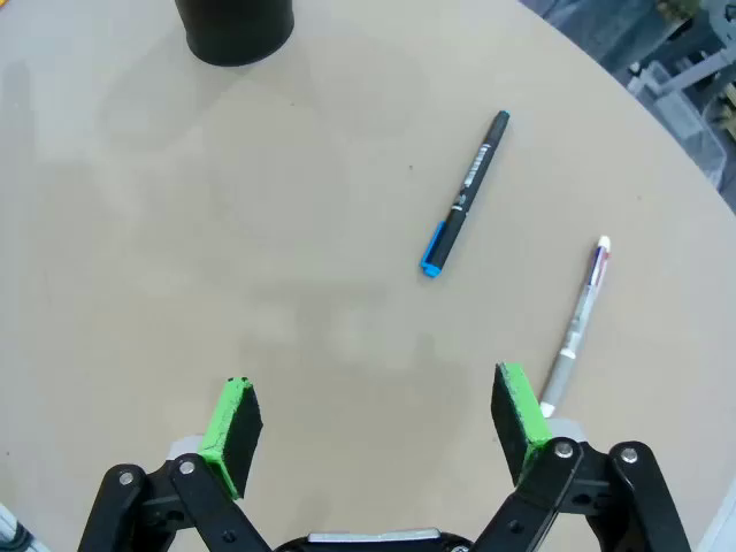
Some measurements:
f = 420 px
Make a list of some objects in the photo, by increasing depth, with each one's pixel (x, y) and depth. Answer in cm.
black cup: [219, 32]; 21.6 cm
black marker pen: [434, 259]; 25.0 cm
white ballpoint pen: [561, 372]; 26.1 cm

